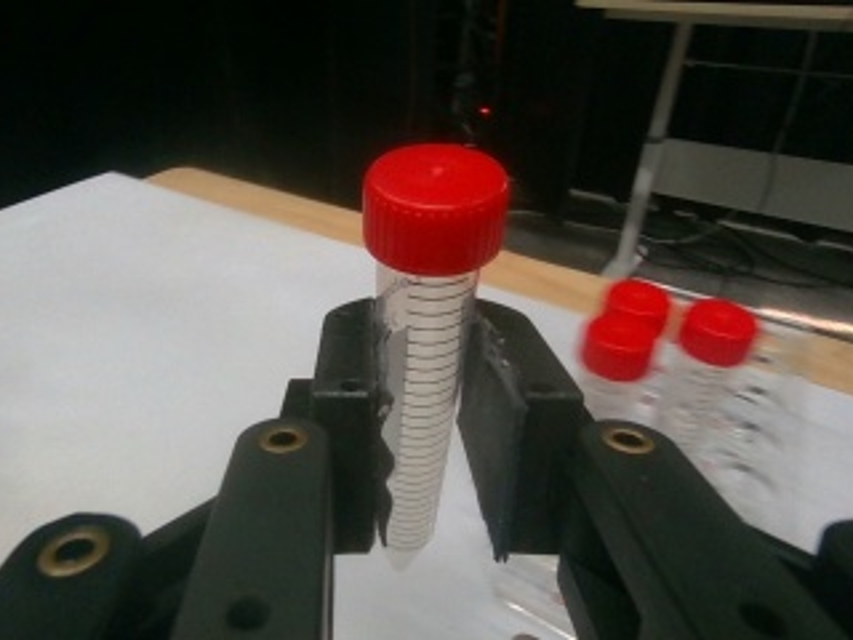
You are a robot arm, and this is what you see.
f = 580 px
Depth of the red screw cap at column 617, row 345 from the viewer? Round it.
16 centimetres
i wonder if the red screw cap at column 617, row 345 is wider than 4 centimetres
no
